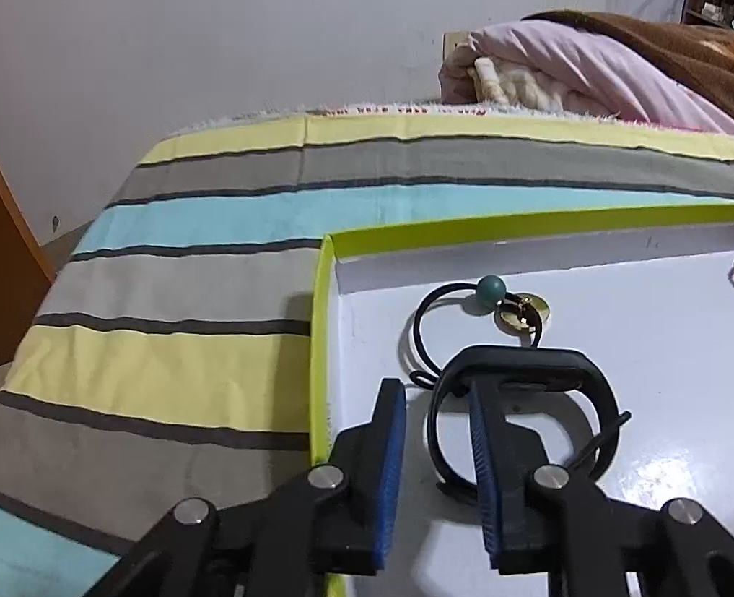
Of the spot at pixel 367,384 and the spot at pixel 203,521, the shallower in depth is the spot at pixel 203,521.
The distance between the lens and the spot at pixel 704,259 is 0.189 m.
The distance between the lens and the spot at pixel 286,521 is 0.070 m.
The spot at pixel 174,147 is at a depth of 0.316 m.
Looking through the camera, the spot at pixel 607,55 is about 0.432 m away.
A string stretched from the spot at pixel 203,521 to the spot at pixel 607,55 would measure 0.593 m.
